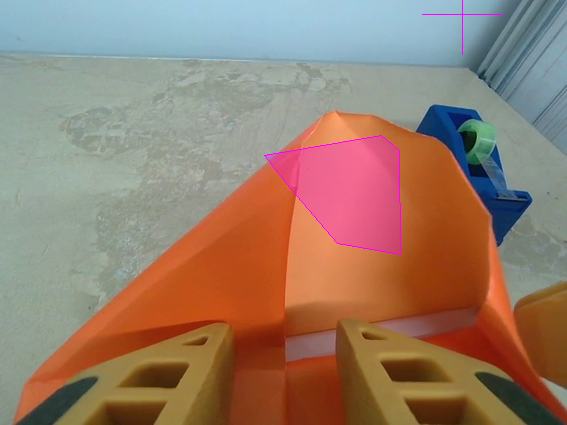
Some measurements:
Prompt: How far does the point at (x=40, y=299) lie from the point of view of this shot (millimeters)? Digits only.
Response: 243

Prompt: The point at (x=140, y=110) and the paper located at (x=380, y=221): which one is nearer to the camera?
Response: paper located at (x=380, y=221)

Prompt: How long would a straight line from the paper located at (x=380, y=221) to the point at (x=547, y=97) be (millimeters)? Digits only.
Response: 688

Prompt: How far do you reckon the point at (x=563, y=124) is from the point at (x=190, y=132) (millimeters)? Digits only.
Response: 607

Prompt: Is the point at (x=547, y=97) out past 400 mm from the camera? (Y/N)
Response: Y

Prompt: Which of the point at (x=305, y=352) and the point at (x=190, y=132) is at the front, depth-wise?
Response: point at (x=305, y=352)

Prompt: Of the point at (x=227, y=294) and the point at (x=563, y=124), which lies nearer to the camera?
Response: point at (x=227, y=294)

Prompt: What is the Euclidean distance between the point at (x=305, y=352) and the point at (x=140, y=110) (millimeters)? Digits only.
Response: 378

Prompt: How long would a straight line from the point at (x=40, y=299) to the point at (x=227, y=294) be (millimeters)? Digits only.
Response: 226

